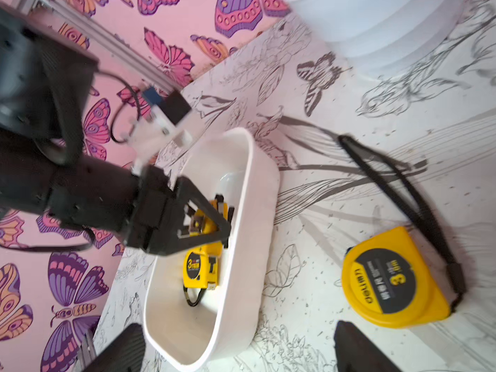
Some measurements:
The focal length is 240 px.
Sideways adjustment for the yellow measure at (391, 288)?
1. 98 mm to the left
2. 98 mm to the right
2. 98 mm to the right
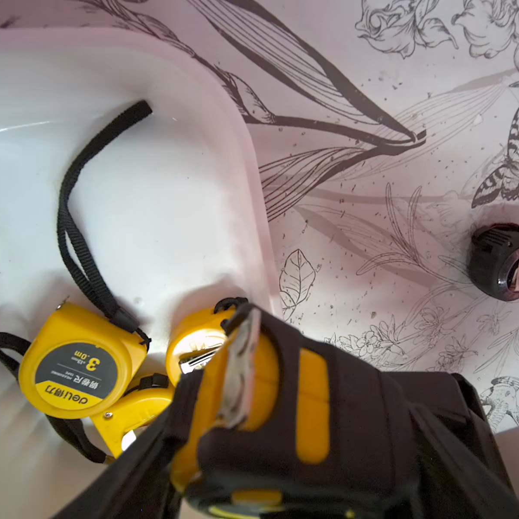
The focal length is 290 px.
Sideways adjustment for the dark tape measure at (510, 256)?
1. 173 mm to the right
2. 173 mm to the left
1. 173 mm to the right
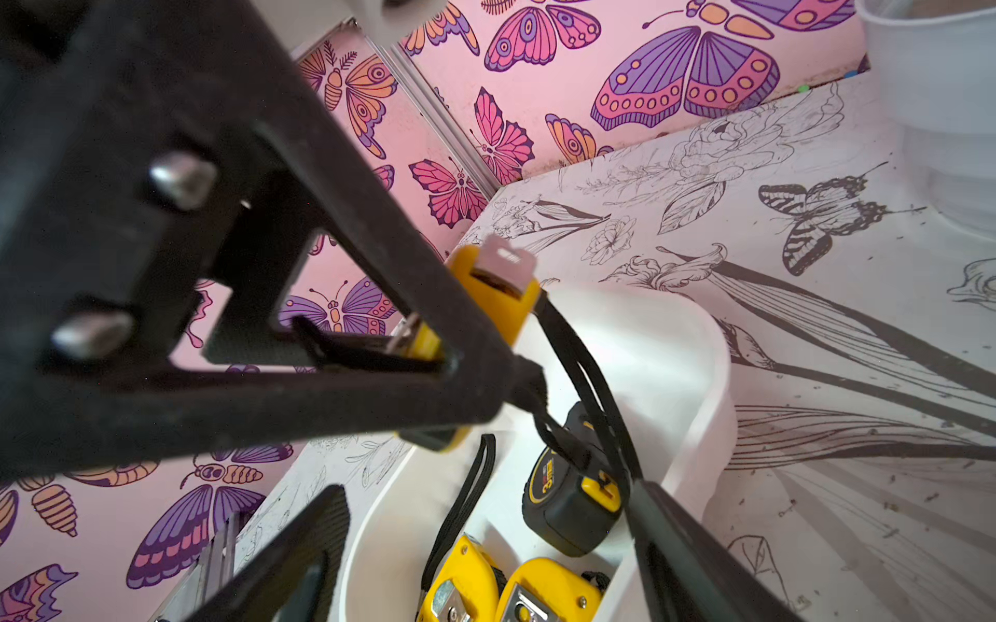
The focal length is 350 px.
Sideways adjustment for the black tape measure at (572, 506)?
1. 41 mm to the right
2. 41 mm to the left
1. 41 mm to the right
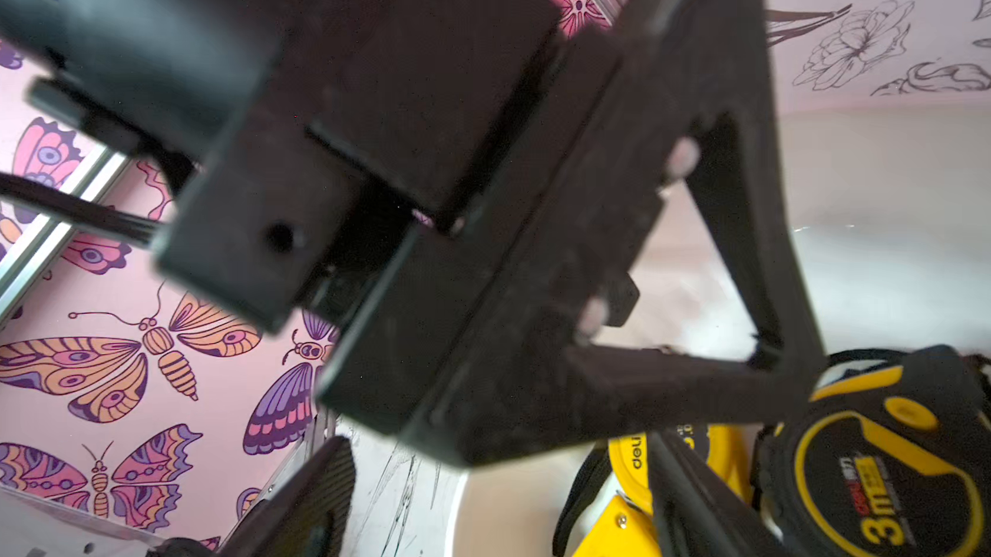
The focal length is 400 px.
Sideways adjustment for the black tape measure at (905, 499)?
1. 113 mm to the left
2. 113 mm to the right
2. 113 mm to the right
